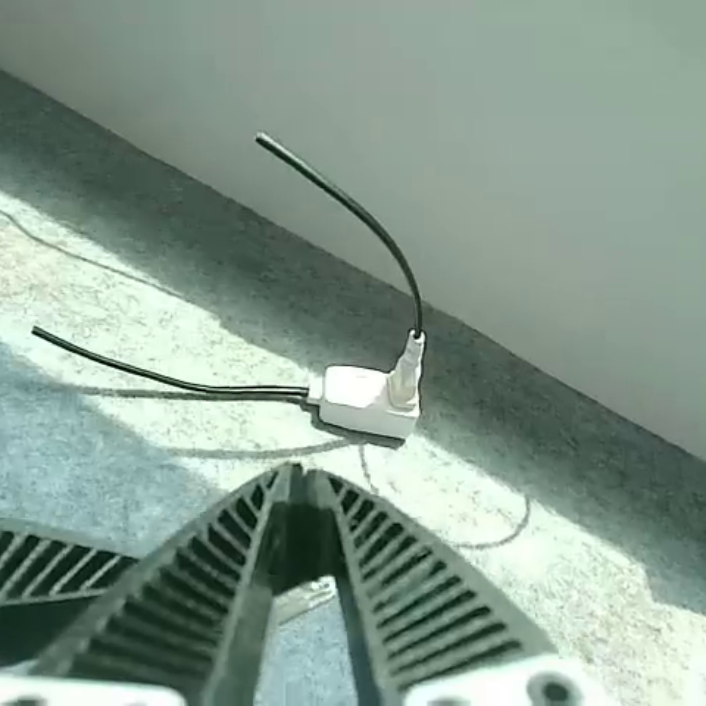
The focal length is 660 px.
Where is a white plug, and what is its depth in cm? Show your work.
Position in the image: (368, 400)
Edge pixels: (316, 379), (417, 386)
Apparent span = sqrt((417 - 316)^2 + (386 - 379)^2) = 101 px
True span ≈ 5.4 cm
Depth = focal length * true span / apparent span = 660 * 5.4 / 101 = 35.3 cm
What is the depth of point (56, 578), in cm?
10.8
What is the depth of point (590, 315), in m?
0.405
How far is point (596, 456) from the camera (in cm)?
38.7
